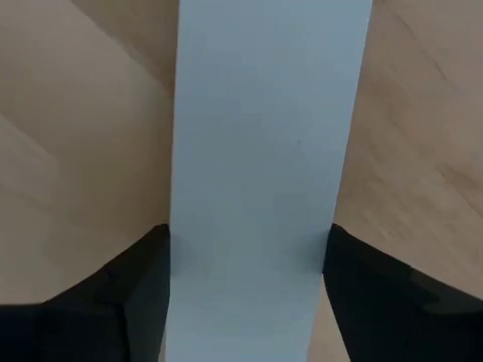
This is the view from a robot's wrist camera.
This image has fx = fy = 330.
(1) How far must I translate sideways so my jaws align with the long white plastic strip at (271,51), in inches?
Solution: 0.2 right
